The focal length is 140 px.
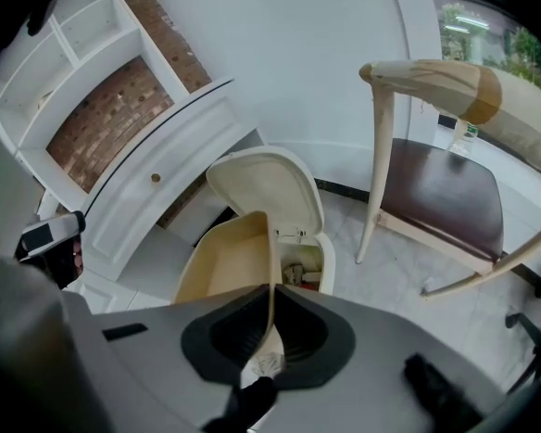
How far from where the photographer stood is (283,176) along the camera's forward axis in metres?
0.20

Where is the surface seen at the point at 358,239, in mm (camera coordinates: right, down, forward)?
(422, 111, 595)

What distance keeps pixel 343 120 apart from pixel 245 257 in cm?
63.6

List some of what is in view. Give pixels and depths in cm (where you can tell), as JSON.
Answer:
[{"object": "tan container", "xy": [226, 257], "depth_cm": 20.2}, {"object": "wooden chair", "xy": [441, 192]}, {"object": "trash bin", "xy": [330, 261], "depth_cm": 27.3}]

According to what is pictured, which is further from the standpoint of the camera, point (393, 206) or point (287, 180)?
point (393, 206)

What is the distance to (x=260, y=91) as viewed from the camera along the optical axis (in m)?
0.60

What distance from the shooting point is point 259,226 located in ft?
0.65

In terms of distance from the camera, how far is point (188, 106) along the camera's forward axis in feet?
0.78

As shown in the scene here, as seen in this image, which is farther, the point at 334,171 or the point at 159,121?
the point at 334,171

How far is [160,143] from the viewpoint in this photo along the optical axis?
234mm

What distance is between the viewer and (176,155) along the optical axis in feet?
0.88

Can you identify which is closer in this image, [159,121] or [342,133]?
[159,121]

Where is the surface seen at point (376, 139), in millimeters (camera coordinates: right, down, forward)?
(158, -115, 162)

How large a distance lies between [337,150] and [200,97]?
0.61m

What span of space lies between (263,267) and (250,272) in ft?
0.06

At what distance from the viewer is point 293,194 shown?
0.754ft

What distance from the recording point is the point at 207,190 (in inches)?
40.10

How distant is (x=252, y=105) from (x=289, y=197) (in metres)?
0.82
